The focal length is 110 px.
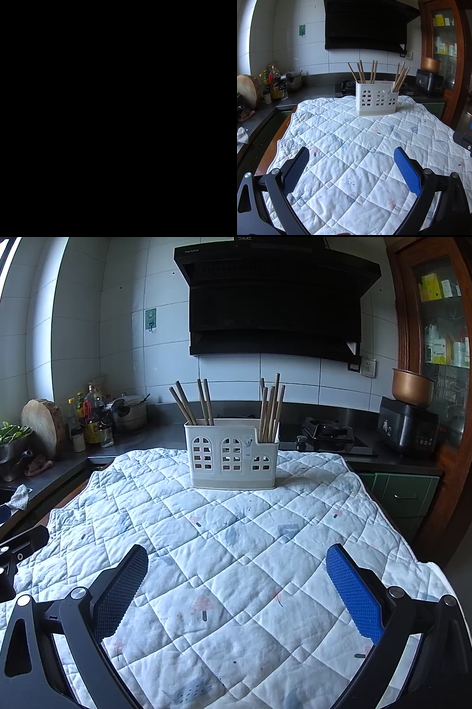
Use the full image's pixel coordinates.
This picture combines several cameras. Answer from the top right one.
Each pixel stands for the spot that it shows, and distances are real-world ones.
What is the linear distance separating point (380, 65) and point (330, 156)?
116.5 centimetres

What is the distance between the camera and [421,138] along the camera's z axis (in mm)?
348

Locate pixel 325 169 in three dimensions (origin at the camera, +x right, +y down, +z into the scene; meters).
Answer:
(-0.071, 0.128, 0.246)

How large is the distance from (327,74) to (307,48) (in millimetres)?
379

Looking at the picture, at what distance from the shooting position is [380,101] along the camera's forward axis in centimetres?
46.6

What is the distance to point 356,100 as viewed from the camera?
18.86 inches

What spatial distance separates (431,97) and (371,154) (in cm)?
94.6

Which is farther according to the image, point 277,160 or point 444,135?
point 444,135

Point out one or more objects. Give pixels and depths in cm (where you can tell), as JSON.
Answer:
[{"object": "white utensil holder", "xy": [376, 98], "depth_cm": 45.6}, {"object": "round chopping block", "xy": [246, 91]}, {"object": "wooden cabinet", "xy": [446, 54]}, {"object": "quilted white cloth", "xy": [350, 145], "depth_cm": 32.9}]

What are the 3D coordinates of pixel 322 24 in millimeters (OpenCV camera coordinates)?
(-328, -960, 819)

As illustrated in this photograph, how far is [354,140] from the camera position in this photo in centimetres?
34.8

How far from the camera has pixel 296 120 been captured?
439 mm

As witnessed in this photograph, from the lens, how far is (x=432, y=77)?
0.82m

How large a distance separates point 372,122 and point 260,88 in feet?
3.03

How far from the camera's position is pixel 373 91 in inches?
17.23

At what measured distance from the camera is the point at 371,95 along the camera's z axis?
1.462 ft

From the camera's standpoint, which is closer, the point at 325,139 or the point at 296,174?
the point at 296,174
